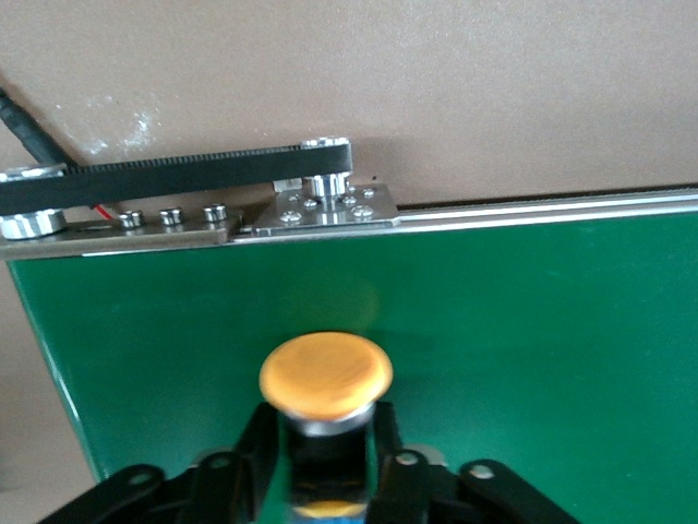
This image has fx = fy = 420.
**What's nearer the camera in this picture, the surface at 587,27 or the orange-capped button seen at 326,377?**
Closer: the orange-capped button seen at 326,377

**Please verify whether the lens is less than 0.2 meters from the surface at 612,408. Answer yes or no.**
Yes

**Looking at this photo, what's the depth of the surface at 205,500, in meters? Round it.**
Looks like 0.09 meters.

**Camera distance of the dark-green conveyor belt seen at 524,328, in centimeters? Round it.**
Approximately 15 centimeters.

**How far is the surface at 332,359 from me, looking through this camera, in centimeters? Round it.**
The surface at 332,359 sits about 14 centimeters away.

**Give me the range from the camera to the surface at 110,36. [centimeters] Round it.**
17 centimeters.

